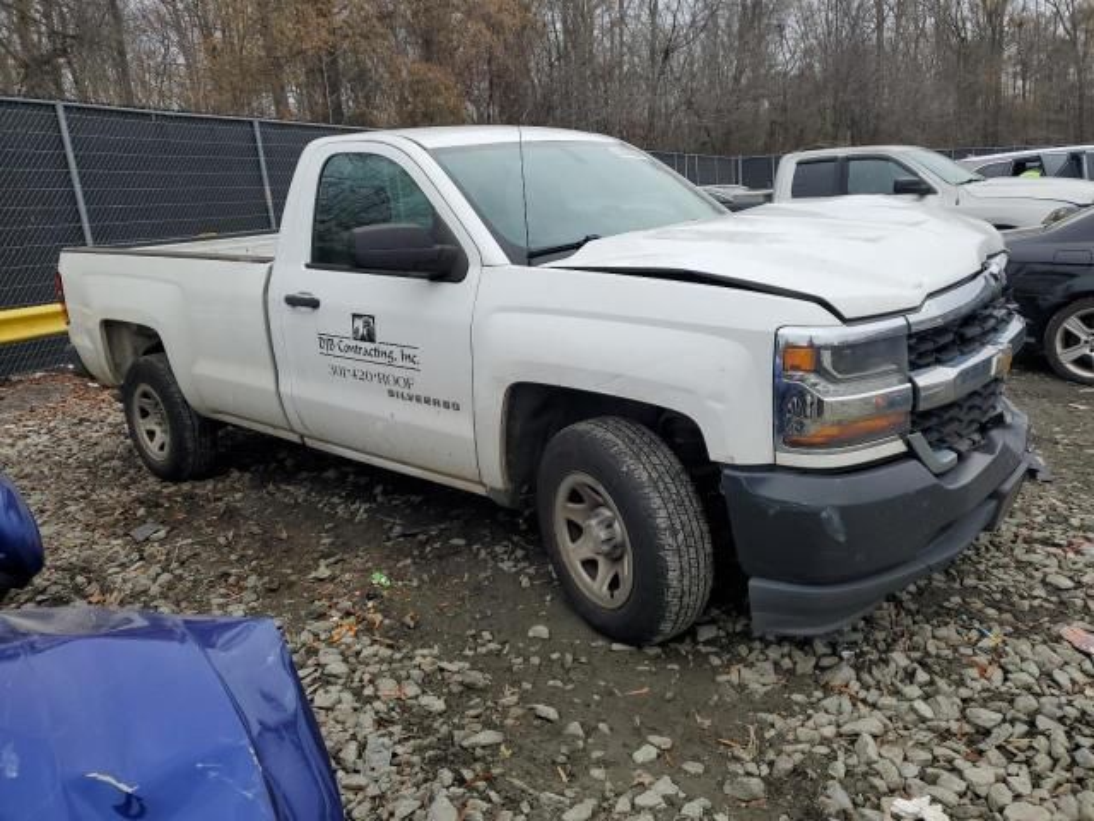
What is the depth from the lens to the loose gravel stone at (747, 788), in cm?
248.6
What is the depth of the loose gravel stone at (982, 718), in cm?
268.9
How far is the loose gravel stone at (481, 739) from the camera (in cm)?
274.9
